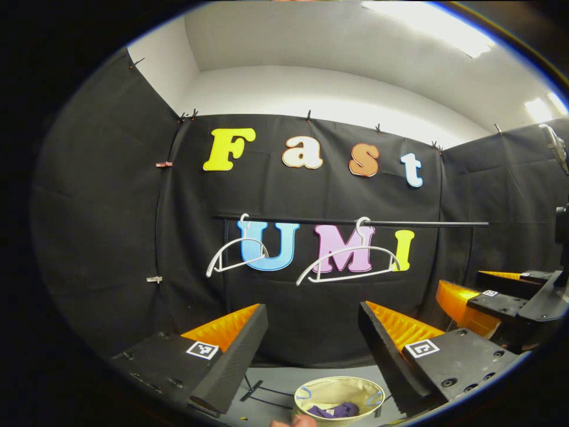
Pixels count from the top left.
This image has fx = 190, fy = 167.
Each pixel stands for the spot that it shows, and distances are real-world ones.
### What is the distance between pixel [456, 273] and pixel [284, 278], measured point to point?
The vector from pixel [456, 273] to pixel [284, 278] has a length of 102.0 centimeters.

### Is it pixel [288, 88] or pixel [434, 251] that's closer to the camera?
In the depth comparison of pixel [288, 88] and pixel [434, 251], the closer one is pixel [434, 251].

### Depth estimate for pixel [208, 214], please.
From the viewpoint of this photo, pixel [208, 214] is 96.4 centimeters away.

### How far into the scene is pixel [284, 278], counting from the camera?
By my estimate, pixel [284, 278] is 91.6 centimeters from the camera.

